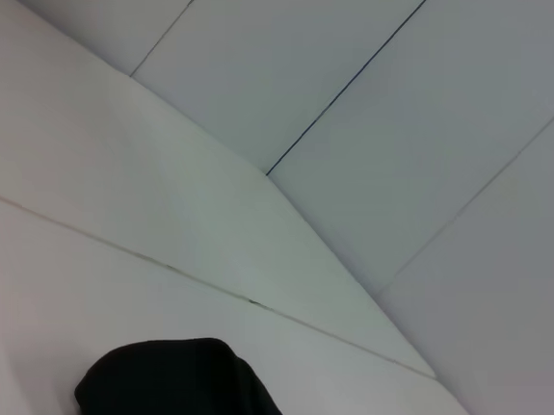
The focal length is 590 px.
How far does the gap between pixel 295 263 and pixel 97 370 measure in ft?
1.76

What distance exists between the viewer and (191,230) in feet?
1.91

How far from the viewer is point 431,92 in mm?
1148

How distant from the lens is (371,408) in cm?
55.8

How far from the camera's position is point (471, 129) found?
3.485ft

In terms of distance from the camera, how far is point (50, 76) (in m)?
0.66

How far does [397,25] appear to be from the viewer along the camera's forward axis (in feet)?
4.07

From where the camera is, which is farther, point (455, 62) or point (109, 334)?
point (455, 62)

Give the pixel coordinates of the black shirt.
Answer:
(184, 389)

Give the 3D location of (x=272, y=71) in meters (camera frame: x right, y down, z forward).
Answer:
(-0.010, -0.267, 1.155)

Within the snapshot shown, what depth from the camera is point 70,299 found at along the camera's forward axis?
32.5cm

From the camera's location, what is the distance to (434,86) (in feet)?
3.77

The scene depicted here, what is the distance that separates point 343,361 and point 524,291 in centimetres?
42.1

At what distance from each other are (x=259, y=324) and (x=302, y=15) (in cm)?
75.9

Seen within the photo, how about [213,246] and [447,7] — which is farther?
[447,7]

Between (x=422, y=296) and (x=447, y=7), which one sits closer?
(x=422, y=296)

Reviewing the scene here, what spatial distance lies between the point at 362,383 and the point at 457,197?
0.52m

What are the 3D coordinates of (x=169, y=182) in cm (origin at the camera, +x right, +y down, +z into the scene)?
(-12.3, -2.9, 66.7)
